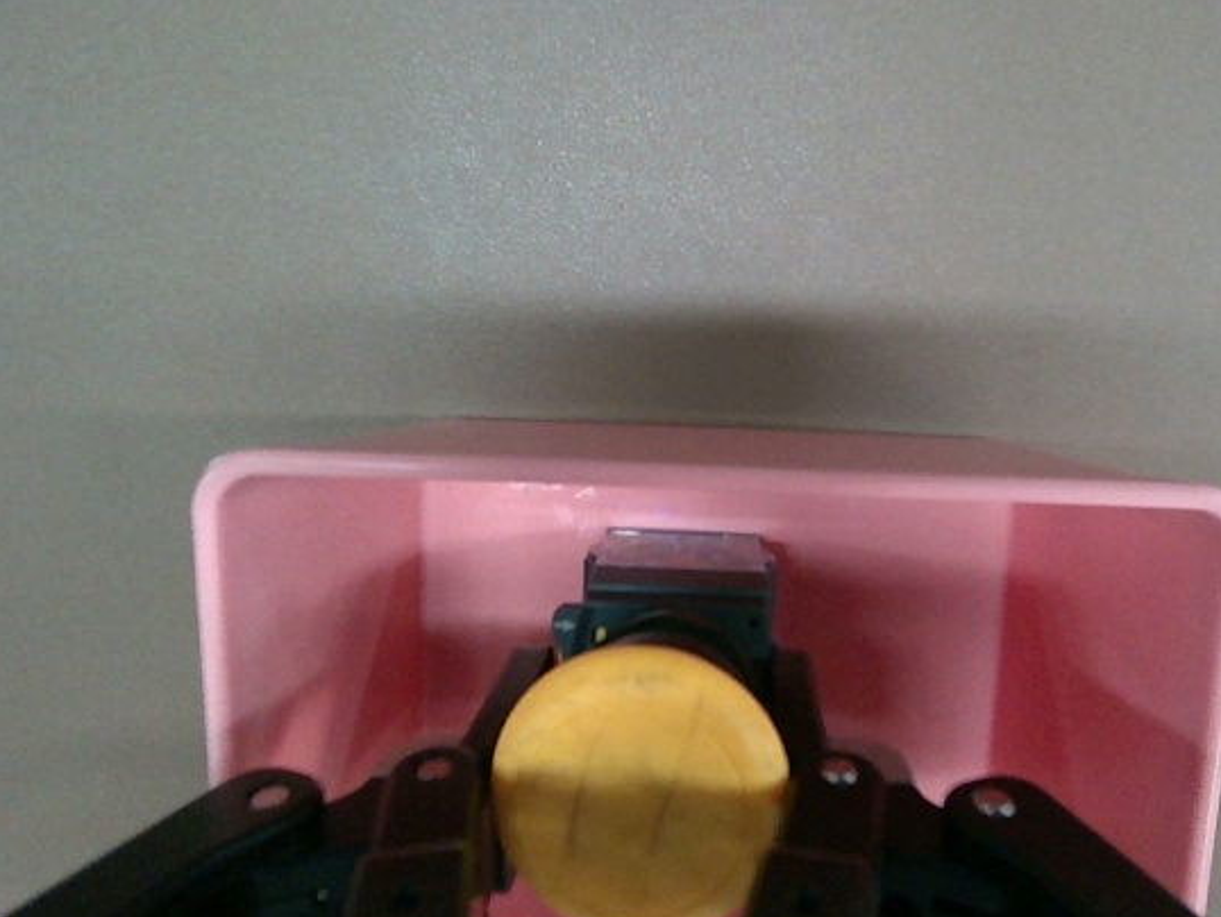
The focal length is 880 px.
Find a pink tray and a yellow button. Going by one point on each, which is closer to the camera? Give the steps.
Pink tray: pixel (1006, 609), depth ≈ 19.4 cm
Yellow button: pixel (638, 761), depth ≈ 11.3 cm
Depths: 11.3 < 19.4
Answer: yellow button
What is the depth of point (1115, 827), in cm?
15.1
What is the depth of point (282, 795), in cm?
11.0
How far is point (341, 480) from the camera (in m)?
0.15
